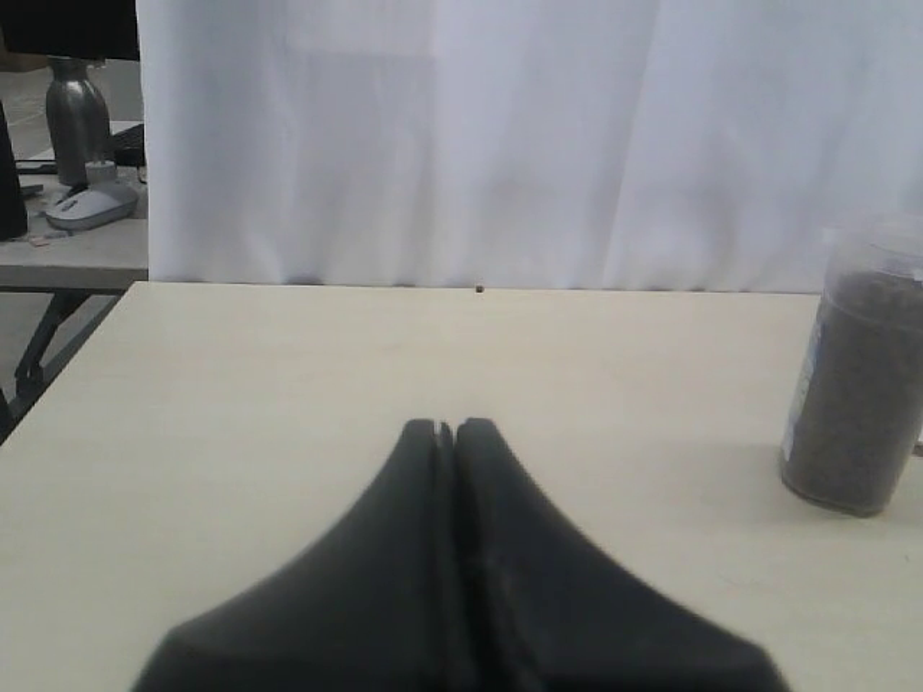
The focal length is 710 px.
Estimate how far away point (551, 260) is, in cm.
68.3
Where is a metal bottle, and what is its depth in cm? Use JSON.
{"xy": [75, 104], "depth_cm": 90.0}
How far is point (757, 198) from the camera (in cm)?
66.8
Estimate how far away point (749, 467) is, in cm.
46.2
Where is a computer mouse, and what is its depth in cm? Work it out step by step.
Pixel: (110, 201)
Edges: (48, 221), (135, 191)
Size in the image = √((135 - 48)² + (221 - 191)²) = 92 px
True size ≈ 11.4 cm
Depth = focal length × true size / size in the image = 710 × 11.4 / 92 = 88.0 cm
